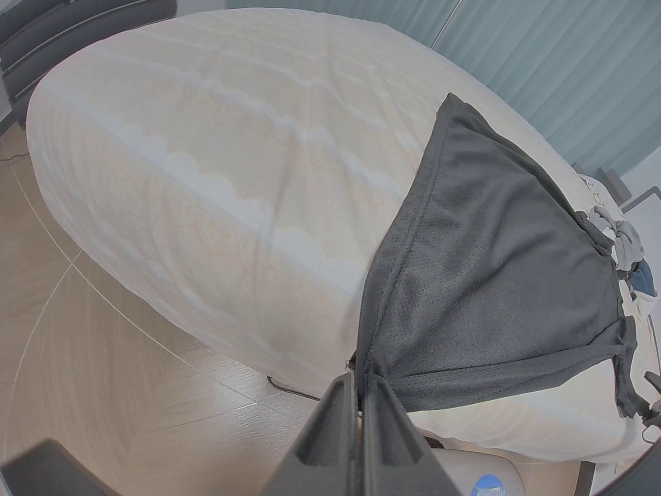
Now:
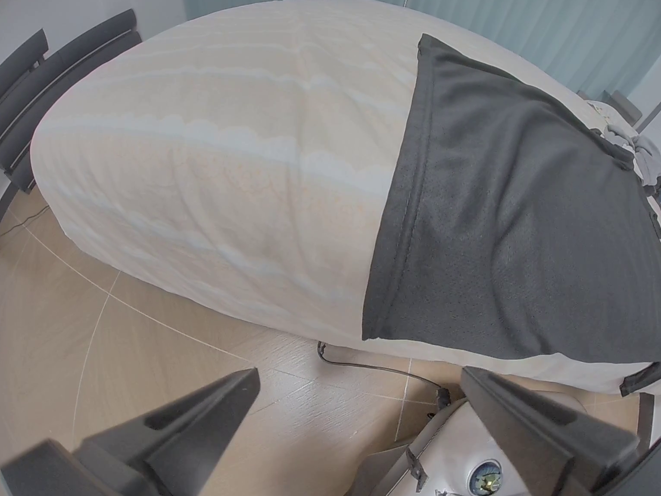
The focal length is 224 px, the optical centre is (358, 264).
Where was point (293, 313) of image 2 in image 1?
[244, 355]
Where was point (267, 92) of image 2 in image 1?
[261, 134]
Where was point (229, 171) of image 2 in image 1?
[200, 225]
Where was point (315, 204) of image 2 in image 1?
[278, 284]
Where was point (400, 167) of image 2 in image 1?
[371, 261]
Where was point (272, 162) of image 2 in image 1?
[245, 229]
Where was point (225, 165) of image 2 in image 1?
[198, 217]
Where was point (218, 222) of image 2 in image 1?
[183, 268]
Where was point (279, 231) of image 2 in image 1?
[239, 298]
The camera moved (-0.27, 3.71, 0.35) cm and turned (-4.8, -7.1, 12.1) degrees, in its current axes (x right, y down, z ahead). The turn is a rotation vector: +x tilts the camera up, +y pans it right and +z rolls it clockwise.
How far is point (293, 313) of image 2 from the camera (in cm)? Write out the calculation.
In image 1: (244, 355)
Lens distortion: too large to triangulate
Depth by eye ≈ 18.7 cm
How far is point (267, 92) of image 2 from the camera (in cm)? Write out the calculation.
In image 1: (261, 134)
Lens distortion: too large to triangulate
Depth by eye ≈ 12.4 cm
